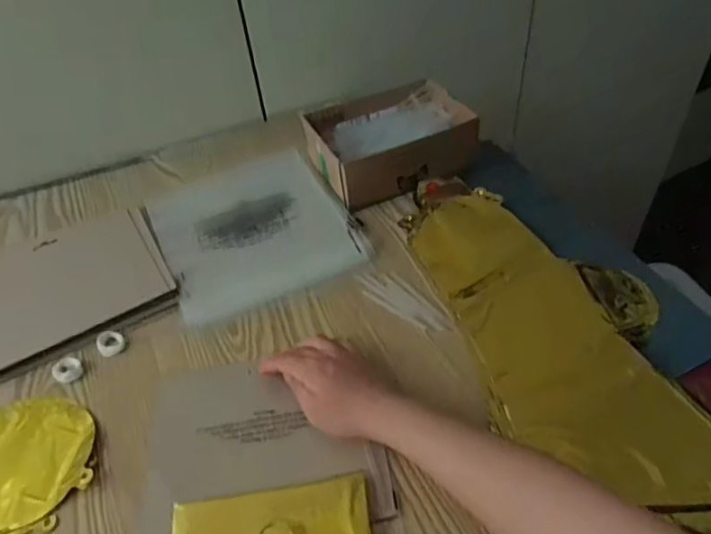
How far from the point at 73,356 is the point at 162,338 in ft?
0.278

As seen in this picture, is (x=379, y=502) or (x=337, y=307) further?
(x=337, y=307)

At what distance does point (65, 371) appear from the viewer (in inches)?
21.08

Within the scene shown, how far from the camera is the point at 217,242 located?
2.098ft

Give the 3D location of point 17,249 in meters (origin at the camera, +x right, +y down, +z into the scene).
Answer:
(-0.391, -0.020, 0.650)

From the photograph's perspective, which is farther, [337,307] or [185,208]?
[185,208]

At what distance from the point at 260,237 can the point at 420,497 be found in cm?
34.0

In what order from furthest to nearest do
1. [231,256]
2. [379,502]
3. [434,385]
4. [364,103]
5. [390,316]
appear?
[364,103] → [231,256] → [390,316] → [434,385] → [379,502]

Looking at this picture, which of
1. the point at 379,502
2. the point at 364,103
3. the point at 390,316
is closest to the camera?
the point at 379,502

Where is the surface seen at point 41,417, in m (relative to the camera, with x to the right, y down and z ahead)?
(-0.282, 0.135, 0.504)

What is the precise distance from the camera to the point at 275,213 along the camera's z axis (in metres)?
0.670

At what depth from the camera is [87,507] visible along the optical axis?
44.5 centimetres

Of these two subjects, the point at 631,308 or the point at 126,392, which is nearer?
the point at 126,392

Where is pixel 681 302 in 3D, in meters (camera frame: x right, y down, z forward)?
(0.338, 0.037, 0.580)

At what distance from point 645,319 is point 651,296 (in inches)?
1.01

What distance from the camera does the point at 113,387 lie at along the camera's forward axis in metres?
0.518

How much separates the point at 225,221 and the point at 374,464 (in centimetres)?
34.6

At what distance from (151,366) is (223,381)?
0.074m

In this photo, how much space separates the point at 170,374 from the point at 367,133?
37.3 cm

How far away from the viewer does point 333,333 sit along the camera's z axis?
547mm

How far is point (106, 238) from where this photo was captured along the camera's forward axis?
64.8 cm

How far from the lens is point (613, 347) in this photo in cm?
50.1

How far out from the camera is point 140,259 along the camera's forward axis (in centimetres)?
62.1
